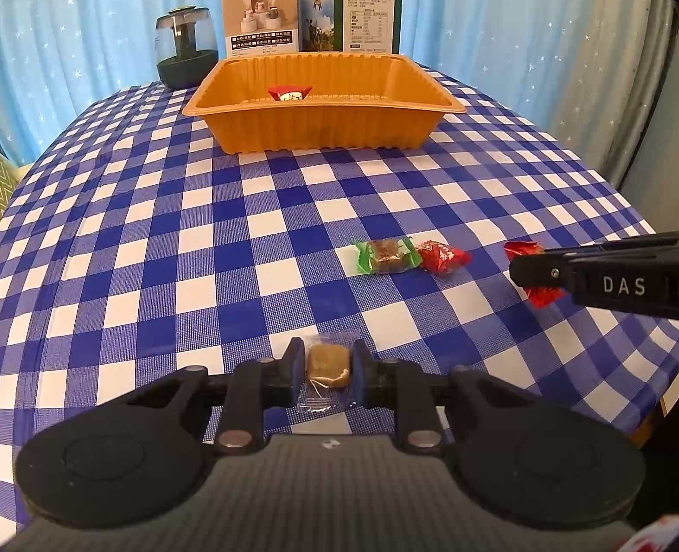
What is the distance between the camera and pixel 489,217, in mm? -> 257
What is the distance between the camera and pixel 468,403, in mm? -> 75
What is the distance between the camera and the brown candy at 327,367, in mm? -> 142
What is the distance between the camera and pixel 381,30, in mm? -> 426
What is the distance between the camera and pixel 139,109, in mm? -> 424
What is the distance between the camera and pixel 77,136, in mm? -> 377
